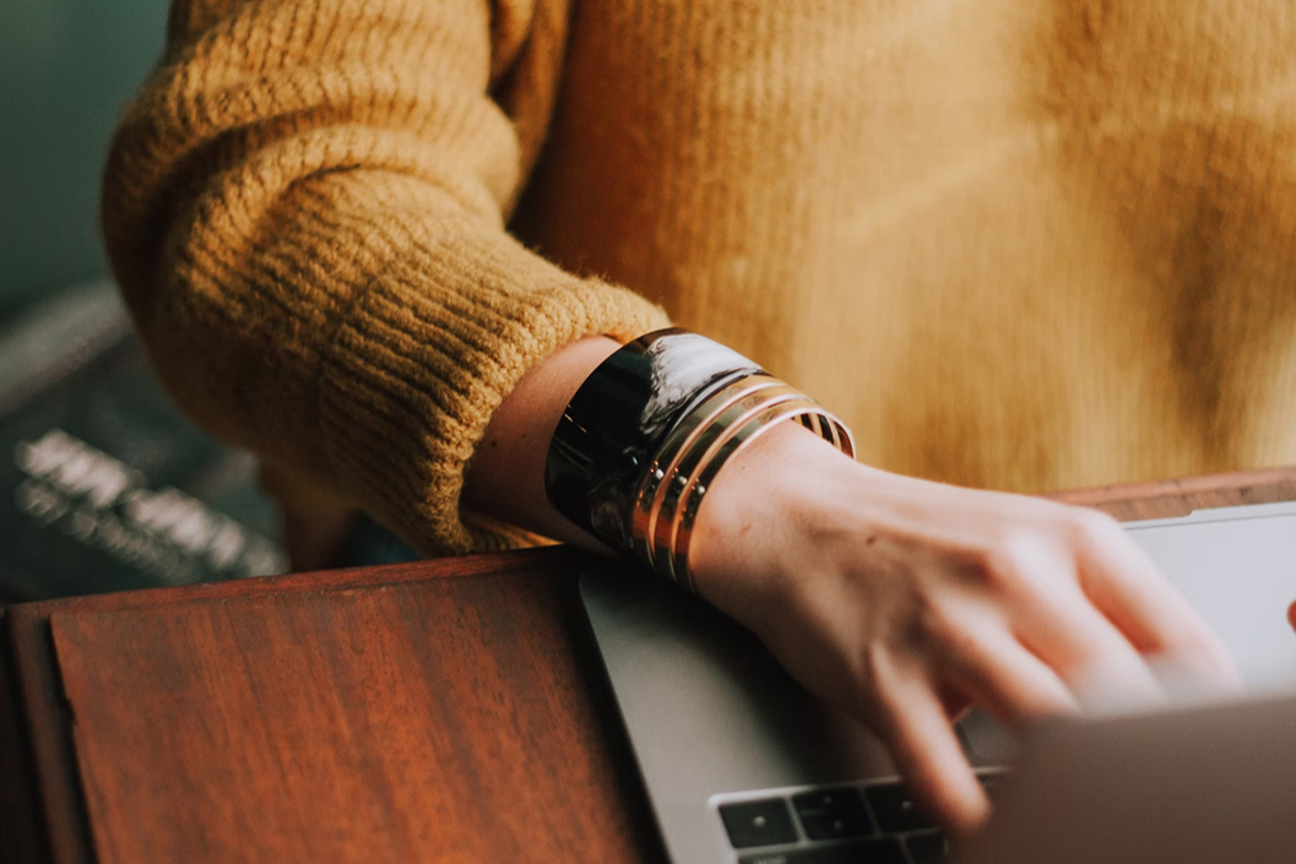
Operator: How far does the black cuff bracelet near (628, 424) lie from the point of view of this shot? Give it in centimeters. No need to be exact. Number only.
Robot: 58
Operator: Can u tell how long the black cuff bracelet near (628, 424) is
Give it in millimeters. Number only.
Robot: 64
